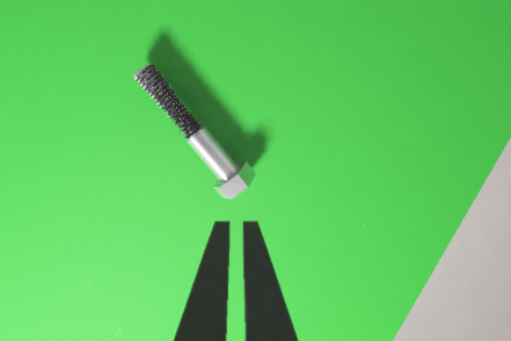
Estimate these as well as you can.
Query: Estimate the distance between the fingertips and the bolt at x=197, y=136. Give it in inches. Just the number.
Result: 4
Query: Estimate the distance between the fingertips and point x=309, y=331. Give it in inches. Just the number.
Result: 8
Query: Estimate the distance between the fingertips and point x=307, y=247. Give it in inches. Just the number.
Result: 6
